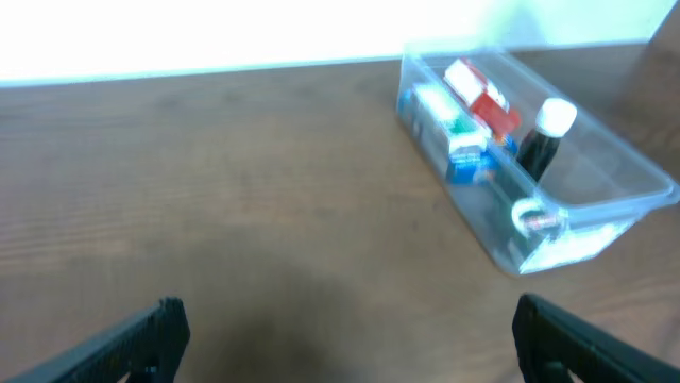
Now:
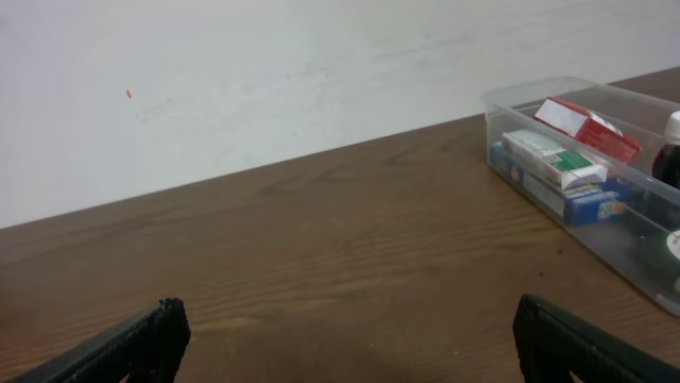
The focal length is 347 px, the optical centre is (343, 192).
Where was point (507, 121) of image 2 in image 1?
[418, 76]
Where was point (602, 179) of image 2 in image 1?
[482, 149]
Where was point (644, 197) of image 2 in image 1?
[505, 174]
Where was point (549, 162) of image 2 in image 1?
[445, 124]
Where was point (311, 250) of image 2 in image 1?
[206, 178]
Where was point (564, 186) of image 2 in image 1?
[451, 149]
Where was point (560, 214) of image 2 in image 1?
[443, 173]
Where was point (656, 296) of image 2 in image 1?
[492, 251]
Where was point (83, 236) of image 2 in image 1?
out of view
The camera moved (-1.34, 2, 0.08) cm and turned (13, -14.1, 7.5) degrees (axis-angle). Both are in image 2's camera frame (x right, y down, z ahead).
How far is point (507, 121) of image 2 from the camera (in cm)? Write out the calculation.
In image 1: (418, 76)
Lens distortion: small
Without the rotation = (418, 76) rotated by (-13, 14.1, -7.5) degrees = (496, 138)
Disparity in y = 138 - 121 = 17 px
Pixels from centre = 138 - 192 = -54 px
Depth = (focal length * move down - pixels from centre * move ahead) / disparity = (347 * 2 - (-54) * 0.08) / 17 = (694 - (-4.32)) / 17 = 698.32 / 17 = 41.1 cm
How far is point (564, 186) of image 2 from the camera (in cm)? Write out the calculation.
In image 1: (451, 149)
Lens distortion: small
Without the rotation = (451, 149) rotated by (-13, 14.1, -7.5) degrees = (551, 207)
Disparity in y = 207 - 186 = 21 px
Pixels from centre = 207 - 192 = 15 px
Depth = (focal length * move down - pixels from centre * move ahead) / disparity = (347 * 2 - 15 * 0.08) / 21 = (694 - 1.2) / 21 = 692.8 / 21 = 33.0 cm
